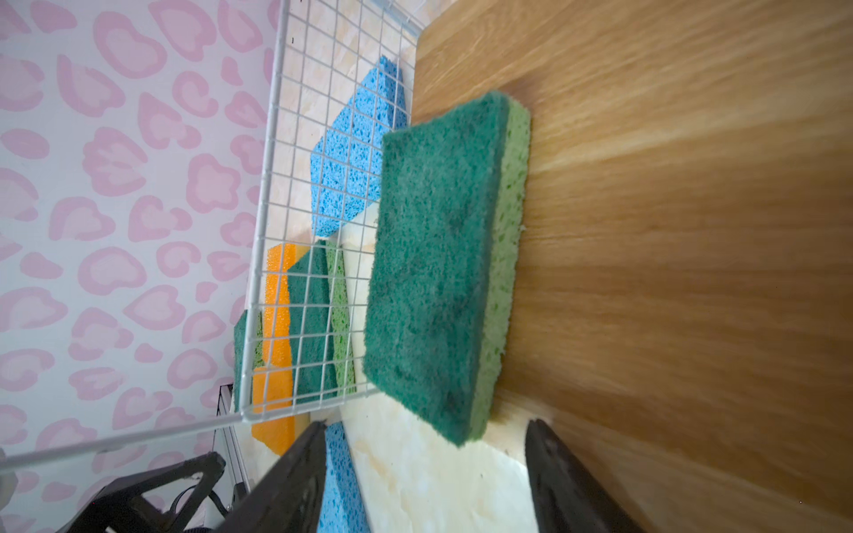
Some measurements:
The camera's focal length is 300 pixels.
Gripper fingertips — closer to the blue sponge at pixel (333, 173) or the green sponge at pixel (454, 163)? That's the green sponge.
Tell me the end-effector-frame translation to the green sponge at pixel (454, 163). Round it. The hand-frame displacement from the fingertips to the green sponge at pixel (454, 163) is 0.01 m right, 0.07 m up and 0.06 m forward.
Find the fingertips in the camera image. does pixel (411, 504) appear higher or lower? In the camera image, pixel (411, 504) appears lower than the fingertips.
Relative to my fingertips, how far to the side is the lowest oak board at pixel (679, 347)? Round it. 0.07 m right, roughly.
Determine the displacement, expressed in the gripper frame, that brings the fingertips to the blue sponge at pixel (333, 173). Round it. The TCP reaches the blue sponge at pixel (333, 173) after a tool-frame translation of 0.07 m left, 0.04 m up and 0.18 m forward.
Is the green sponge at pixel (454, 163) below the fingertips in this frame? No.
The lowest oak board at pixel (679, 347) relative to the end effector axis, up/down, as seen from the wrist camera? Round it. The lowest oak board at pixel (679, 347) is 0.04 m up.
